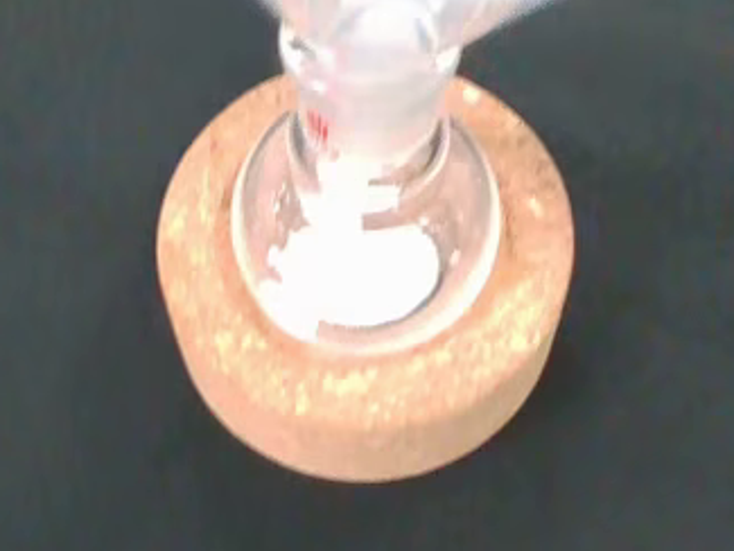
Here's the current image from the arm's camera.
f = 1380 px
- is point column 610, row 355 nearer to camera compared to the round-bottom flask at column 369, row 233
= no
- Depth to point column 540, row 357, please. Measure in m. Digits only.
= 0.273
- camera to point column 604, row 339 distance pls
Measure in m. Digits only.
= 0.286
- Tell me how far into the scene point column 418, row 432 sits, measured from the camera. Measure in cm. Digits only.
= 25.5
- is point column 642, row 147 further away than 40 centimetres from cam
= no
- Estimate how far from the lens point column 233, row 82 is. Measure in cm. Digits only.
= 31.4
